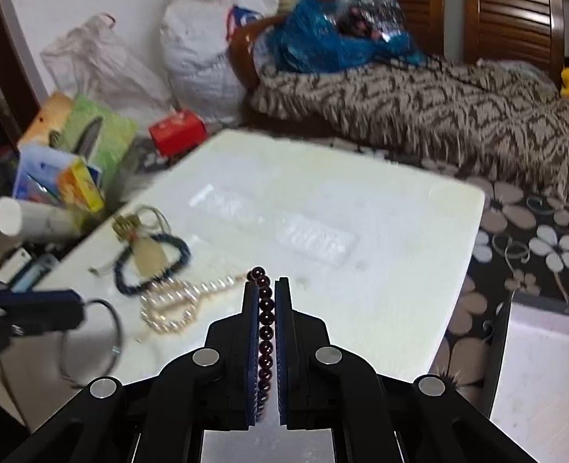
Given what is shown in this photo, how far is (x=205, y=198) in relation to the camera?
28.5 centimetres

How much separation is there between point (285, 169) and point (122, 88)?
100.4 centimetres

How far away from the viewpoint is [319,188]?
26.6 centimetres

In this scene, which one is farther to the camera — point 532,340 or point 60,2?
point 60,2

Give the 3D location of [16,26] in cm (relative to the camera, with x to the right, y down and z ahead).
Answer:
(-97.5, -73.5, 73.4)

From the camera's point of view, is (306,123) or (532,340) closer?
(532,340)

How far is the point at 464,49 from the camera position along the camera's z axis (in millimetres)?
937

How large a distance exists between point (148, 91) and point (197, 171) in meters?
0.93

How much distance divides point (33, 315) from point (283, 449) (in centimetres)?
13.8

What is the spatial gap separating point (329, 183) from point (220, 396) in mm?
218

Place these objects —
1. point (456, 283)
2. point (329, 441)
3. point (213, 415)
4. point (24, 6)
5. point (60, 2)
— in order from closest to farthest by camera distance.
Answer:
1. point (213, 415)
2. point (329, 441)
3. point (456, 283)
4. point (24, 6)
5. point (60, 2)

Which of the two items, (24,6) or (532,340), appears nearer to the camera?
(532,340)

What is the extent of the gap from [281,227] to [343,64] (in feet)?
3.09

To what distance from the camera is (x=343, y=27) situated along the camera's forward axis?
1.01 metres

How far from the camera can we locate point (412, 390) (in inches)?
2.70

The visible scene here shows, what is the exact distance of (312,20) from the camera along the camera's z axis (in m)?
0.94

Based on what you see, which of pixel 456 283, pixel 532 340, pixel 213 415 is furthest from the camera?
pixel 532 340

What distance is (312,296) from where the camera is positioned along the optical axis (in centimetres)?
19.6

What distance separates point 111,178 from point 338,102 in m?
0.62

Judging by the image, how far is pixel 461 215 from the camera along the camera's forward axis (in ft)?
0.72

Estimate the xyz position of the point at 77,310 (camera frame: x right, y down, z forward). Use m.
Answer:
(-0.107, 0.043, 0.146)

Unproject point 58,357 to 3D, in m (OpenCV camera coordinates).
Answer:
(-0.157, 0.092, 0.182)

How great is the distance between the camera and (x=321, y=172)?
28.1cm
